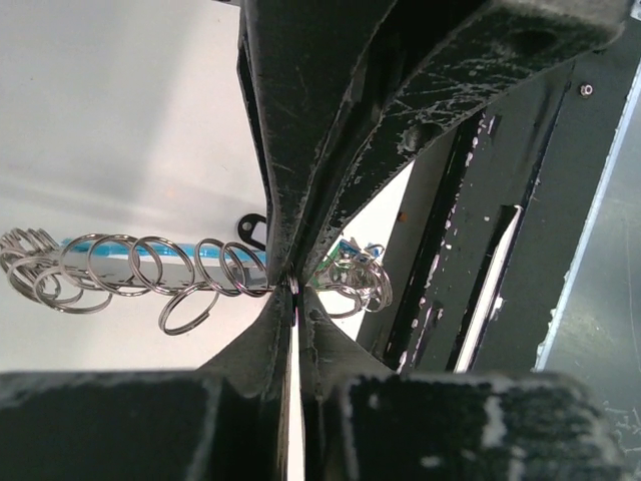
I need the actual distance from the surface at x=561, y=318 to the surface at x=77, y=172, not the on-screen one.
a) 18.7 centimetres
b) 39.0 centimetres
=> b
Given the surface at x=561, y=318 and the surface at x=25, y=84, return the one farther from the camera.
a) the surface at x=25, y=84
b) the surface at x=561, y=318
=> b
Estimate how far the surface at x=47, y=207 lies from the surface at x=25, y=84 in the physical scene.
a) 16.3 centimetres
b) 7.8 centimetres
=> b
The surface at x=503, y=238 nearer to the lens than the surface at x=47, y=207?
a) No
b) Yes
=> a
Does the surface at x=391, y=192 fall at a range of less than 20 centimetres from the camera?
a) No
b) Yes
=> a
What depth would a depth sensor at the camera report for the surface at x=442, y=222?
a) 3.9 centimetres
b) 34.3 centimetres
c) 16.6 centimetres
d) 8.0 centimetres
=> b
